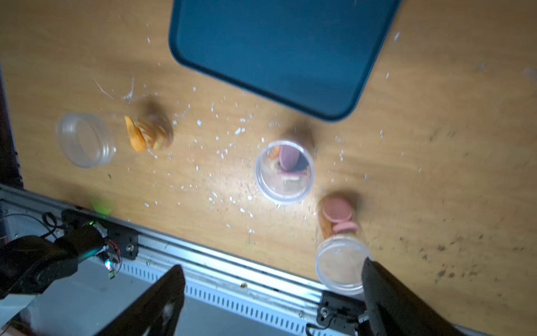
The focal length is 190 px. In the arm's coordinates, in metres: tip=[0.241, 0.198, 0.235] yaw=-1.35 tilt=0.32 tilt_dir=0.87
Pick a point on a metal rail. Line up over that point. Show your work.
Metal rail: at (232, 276)
Spot straight below the gripper: (293, 195)
Offset right in the picture ≈ -0.133 m
Offset up in the picture ≈ -0.222 m
Picture right, in the arm's axes = (cos(yaw), sin(yaw)) = (cos(-1.35), sin(-1.35)) = (0.219, -0.976)
Picture up, in the arm's axes = (-sin(yaw), cos(yaw)) = (0.976, 0.219)
Move = offset right × picture right + offset up × picture up = -0.133 × (0.219, -0.976) + (-0.222) × (0.976, 0.219) = (-0.246, 0.081) m
New position = tip + move = (0.241, 0.198) + (-0.246, 0.081) = (-0.005, 0.279) m
Distance to move = √((-0.246)² + 0.081²) = 0.259 m
Lined up before the move (within 0.02 m)? 0.259 ≥ 0.02, so no
